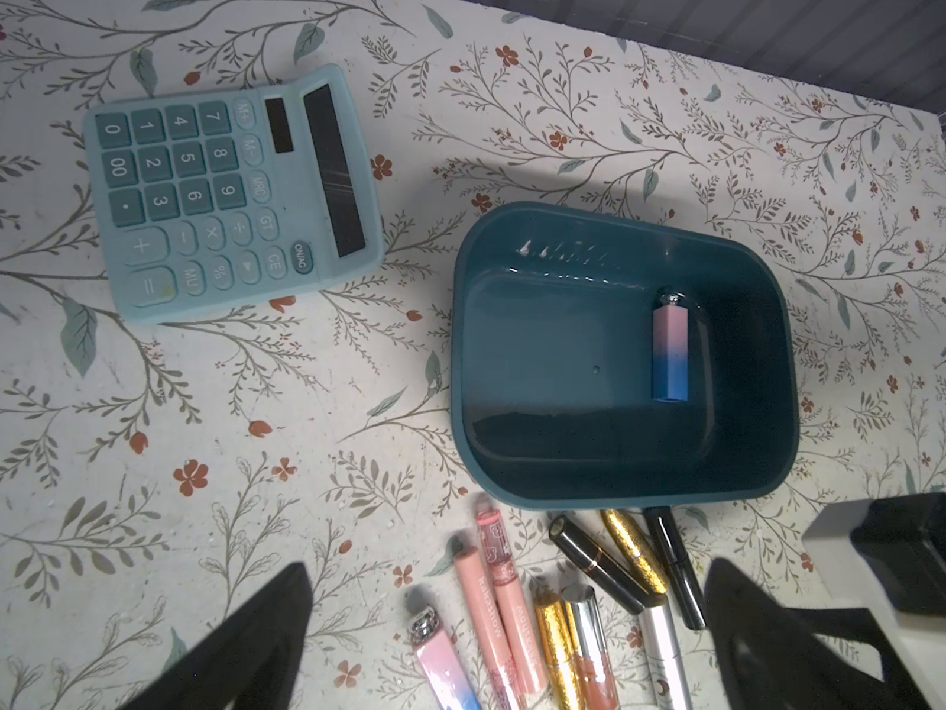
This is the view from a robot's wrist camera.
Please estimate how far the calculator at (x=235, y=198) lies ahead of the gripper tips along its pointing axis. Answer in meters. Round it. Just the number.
0.18
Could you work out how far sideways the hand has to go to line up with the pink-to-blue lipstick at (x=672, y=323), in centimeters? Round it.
right by 13
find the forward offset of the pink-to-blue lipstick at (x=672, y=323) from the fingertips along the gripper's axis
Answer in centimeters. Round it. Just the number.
22
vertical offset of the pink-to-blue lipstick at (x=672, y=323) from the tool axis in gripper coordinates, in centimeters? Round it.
down by 3
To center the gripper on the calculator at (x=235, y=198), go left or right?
left
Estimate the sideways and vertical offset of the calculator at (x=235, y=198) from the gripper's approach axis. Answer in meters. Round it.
left by 0.15, up by 0.06
